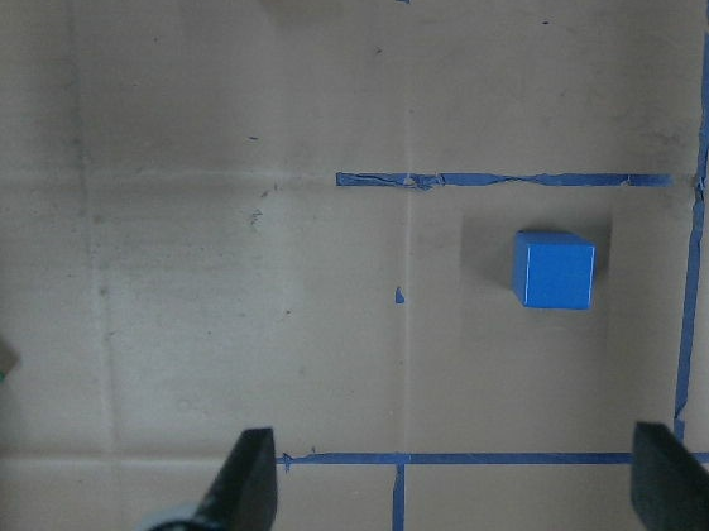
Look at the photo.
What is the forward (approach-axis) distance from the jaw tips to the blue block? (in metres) 0.263m
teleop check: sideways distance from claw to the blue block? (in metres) right 0.093m
